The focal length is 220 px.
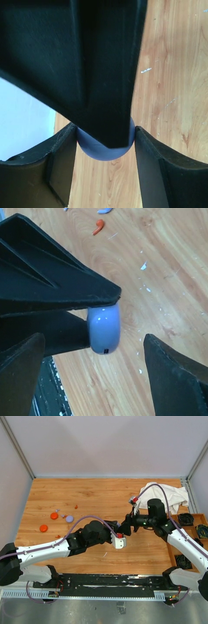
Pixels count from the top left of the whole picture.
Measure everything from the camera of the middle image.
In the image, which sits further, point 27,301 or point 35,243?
point 35,243

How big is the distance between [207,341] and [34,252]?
25.1cm

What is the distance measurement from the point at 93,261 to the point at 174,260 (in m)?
0.151

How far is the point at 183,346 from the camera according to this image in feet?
1.010

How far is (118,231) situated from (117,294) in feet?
1.013

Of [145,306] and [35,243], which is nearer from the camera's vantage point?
[35,243]

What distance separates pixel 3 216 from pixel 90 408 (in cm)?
55.4

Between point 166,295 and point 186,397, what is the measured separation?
0.890 ft

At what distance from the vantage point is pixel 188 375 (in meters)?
0.082

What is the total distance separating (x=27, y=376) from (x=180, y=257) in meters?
0.296

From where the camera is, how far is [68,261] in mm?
136

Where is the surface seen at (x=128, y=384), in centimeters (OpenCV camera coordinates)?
(3.6, 10.7, 33.2)

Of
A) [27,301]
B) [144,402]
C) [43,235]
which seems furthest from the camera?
[144,402]

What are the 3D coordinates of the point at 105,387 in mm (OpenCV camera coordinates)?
(3, 118, 348)

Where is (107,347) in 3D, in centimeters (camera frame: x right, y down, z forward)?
(0.2, 2.2, 13.8)

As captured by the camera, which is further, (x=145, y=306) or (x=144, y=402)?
(x=145, y=306)

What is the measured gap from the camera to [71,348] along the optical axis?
165 mm

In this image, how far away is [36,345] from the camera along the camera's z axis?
0.136 m

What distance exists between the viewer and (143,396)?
318mm

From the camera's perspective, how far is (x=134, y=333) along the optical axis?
0.346m

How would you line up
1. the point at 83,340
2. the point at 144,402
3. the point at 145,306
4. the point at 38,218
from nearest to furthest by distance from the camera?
the point at 83,340
the point at 144,402
the point at 145,306
the point at 38,218

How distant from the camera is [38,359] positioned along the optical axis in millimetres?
141

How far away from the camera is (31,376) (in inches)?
5.00
